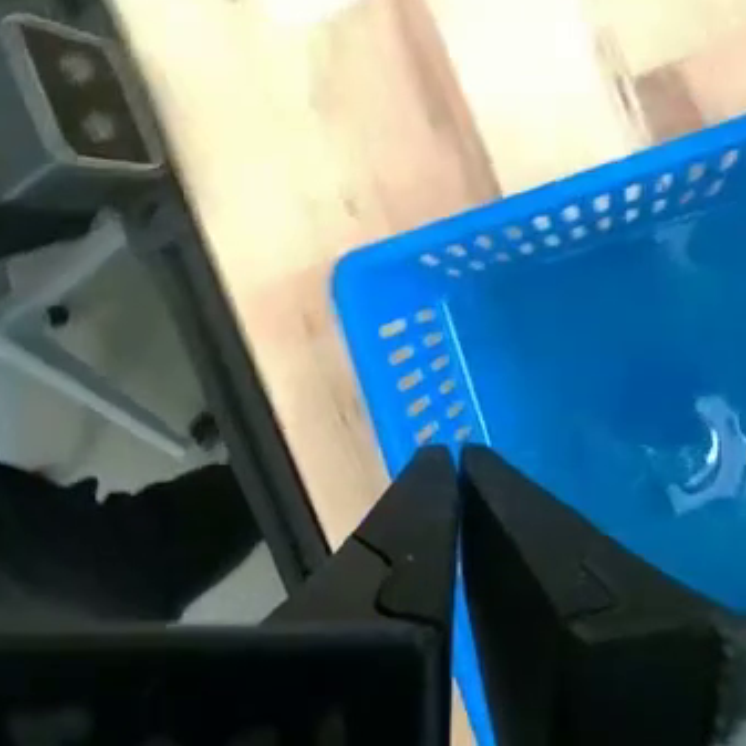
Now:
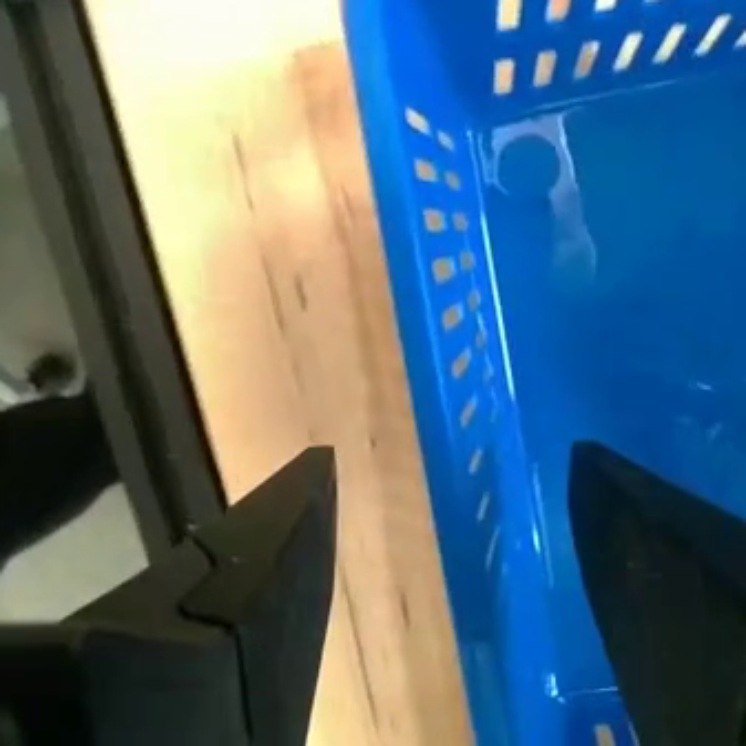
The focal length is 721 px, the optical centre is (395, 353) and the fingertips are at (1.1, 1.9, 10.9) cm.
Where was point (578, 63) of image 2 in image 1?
[499, 261]
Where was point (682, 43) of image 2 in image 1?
[559, 241]
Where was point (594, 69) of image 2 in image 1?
[508, 261]
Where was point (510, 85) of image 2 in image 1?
[460, 275]
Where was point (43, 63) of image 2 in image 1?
[187, 280]
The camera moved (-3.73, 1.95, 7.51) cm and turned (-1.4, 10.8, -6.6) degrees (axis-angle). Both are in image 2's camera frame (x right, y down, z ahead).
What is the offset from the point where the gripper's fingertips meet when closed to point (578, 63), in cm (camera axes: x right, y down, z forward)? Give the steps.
Match in image 1: (499, 261)
Lens distortion: small
Without the rotation = (499, 261) rotated by (1.4, -10.8, 6.6) degrees = (374, 249)
Parallax in x = 374 - 578 = -204 px
Pixels from centre = 374 - 395 = -21 px
Depth = (focal length × move right - pixels from centre × move ahead) / parallax = (721 × (-3.73) - (-21) × 7.51) / (-204) = (-2689.33 - (-157.71)) / (-204) = -2531.62 / (-204) = 12.4 cm
Right of the camera = (x - centre x) × depth / focal length = (578 - 395) × 12.4 / 721 = 3.1 cm
Down from the camera = (y - centre y) × depth / focal length = (63 - 353) × 12.4 / 721 = -5.0 cm
Offset = (right, down, depth) - fingertips = (3.1, -5.0, 12.4) - (1.1, 1.9, 10.9) = (2.0, -6.9, 1.5) cm
Between the fingers? no
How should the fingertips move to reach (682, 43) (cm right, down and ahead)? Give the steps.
Match in image 1: (559, 241)
Lens distortion: small
Without the rotation = (559, 241) rotated by (1.4, -10.8, 6.6) degrees = (433, 237)
Parallax in x = 433 - 682 = -249 px
Pixels from centre = 433 - 395 = 38 px
Depth = (focal length × move right - pixels from centre × move ahead) / parallax = (721 × (-3.73) - 38 × 7.51) / (-249) = (-2689.33 - 285.38) / (-249) = -2974.71 / (-249) = 11.9 cm
Right of the camera = (x - centre x) × depth / focal length = (682 - 395) × 11.9 / 721 = 4.7 cm
Down from the camera = (y - centre y) × depth / focal length = (43 - 353) × 11.9 / 721 = -5.1 cm
Offset = (right, down, depth) - fingertips = (4.7, -5.1, 11.9) - (1.1, 1.9, 10.9) = (3.6, -7.0, 1.0) cm
Between the fingers? no
